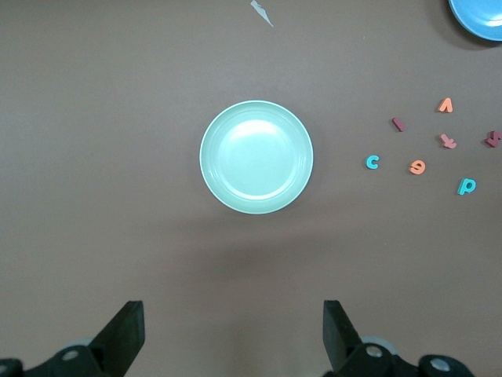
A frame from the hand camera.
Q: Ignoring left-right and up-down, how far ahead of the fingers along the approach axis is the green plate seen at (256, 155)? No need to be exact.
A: That'd be 16in.
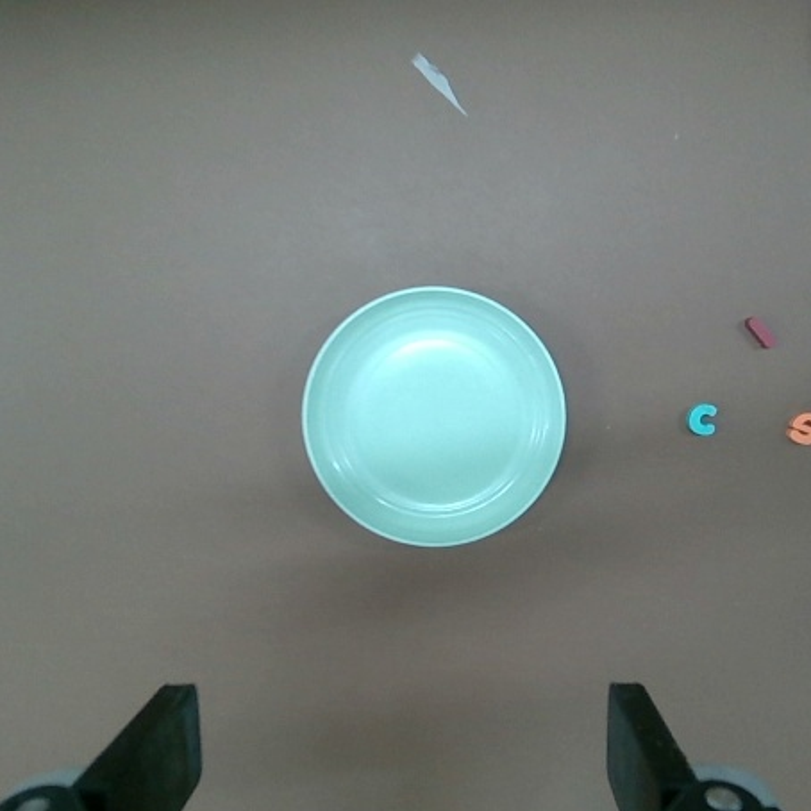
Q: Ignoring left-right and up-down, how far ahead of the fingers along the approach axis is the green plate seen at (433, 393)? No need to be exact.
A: That'd be 15in.
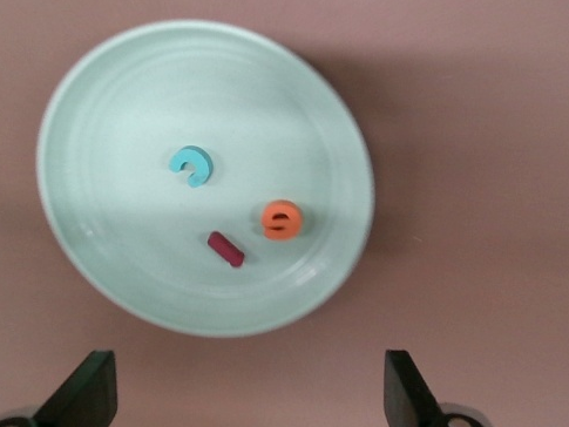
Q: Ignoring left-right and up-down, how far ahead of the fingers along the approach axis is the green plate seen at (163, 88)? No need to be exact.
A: That'd be 4in.
